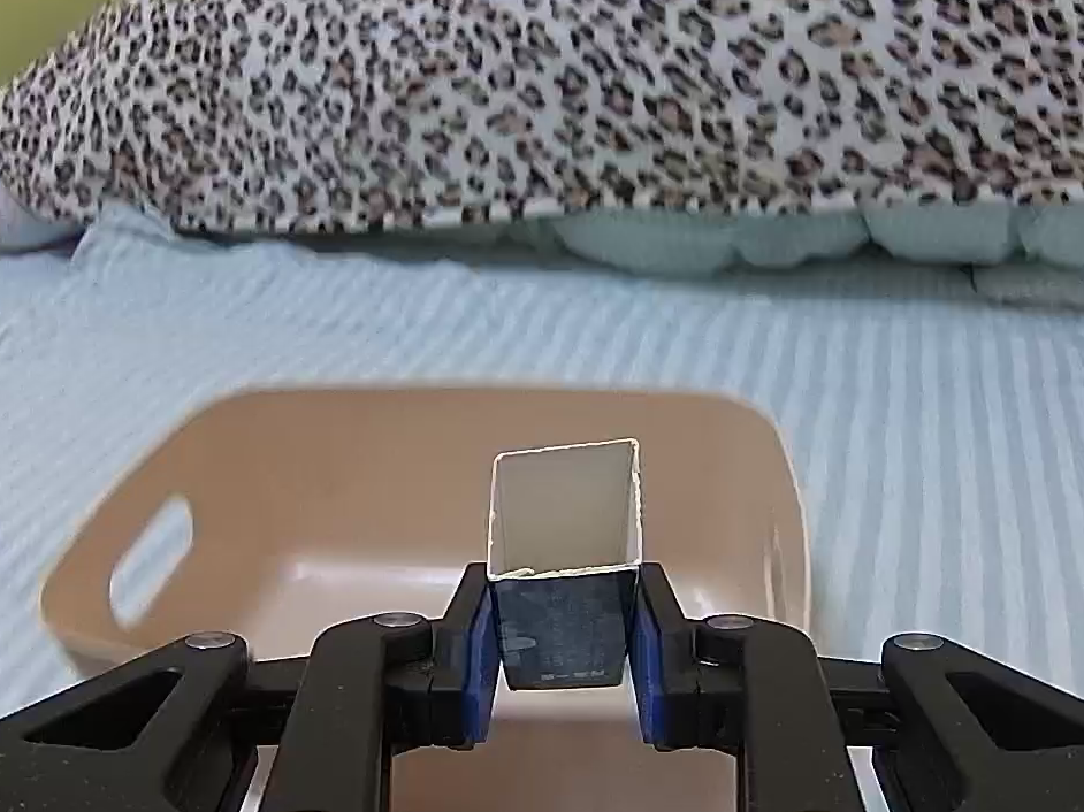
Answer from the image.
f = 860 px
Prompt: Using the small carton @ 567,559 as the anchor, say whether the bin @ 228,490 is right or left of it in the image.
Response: Left.

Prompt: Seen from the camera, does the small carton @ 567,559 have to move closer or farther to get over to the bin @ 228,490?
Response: Farther.

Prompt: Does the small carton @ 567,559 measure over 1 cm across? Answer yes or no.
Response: Yes.

